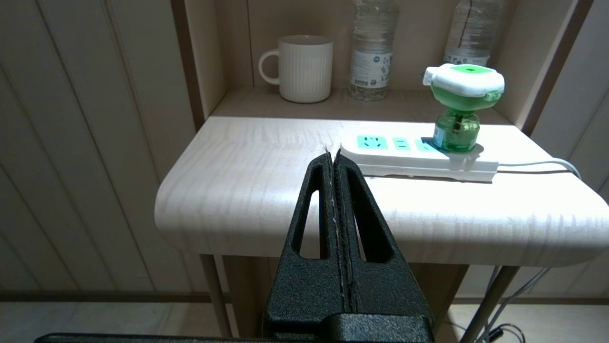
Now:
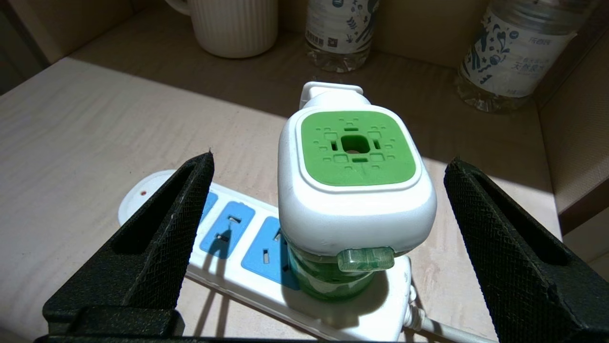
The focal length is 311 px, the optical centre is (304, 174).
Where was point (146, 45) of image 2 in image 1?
[253, 105]
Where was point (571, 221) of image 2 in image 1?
[528, 131]
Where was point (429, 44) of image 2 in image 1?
[415, 80]
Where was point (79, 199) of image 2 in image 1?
[294, 166]
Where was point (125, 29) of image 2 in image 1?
[230, 100]
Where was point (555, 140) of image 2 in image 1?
[501, 105]
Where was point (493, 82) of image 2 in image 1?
hidden
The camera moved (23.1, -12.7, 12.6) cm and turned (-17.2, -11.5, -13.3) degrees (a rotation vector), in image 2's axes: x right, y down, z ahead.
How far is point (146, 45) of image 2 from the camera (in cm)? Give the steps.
In image 1: (253, 105)
Lens distortion: small
Without the rotation = (253, 105) rotated by (17.2, 11.5, 13.3) degrees = (344, -6)
Disparity in x = 344 − 146 = 198 px
Pixels from centre = 344 − 304 = 40 px
Depth = (focal length × move right − pixels from centre × move ahead) ÷ disparity = (311 × 23.1 − 40 × 12.6) ÷ 198 = (7184.1 − 504) ÷ 198 = 6680.1 ÷ 198 = 33.7 cm
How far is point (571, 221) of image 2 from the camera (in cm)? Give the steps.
In image 1: (528, 131)
Lens distortion: small
Without the rotation = (528, 131) rotated by (17.2, 11.5, 13.3) degrees = (681, 89)
Disparity in y = 89 − 221 = -132 px
Pixels from centre = 89 − 174 = -85 px
Depth = (focal length × move down − pixels from centre × move ahead) ÷ disparity = (311 × (-12.7) − (-85) × 12.6) ÷ (-132) = (-3949.7 − (-1071)) ÷ (-132) = -2878.7 ÷ (-132) = 21.8 cm
